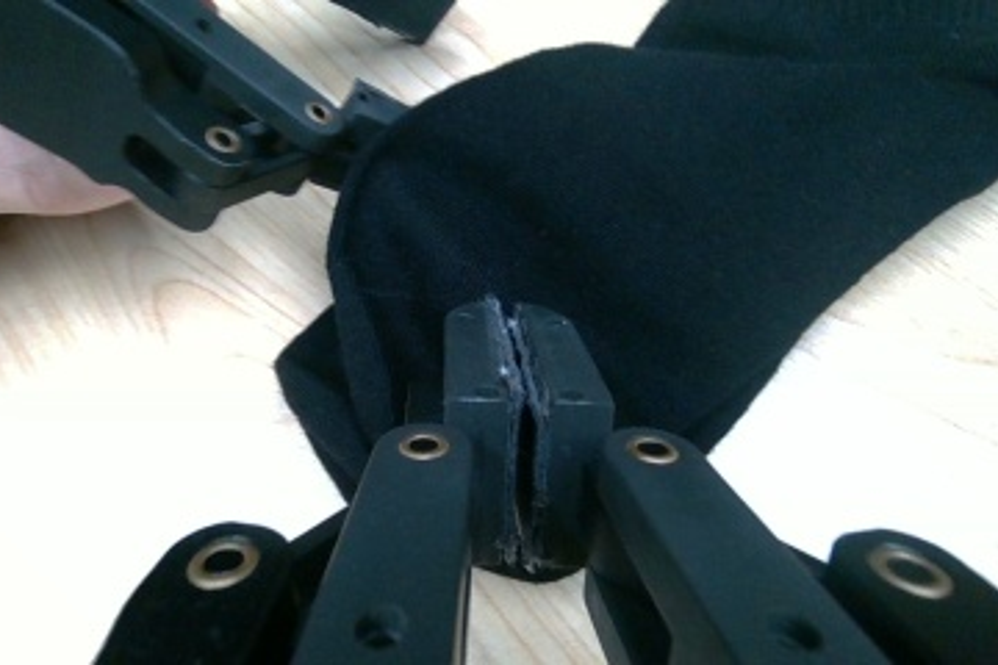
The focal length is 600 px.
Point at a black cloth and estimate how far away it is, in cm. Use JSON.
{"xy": [663, 187], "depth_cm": 12.9}
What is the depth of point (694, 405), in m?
0.111
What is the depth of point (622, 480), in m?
0.067
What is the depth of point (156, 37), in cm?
10.0
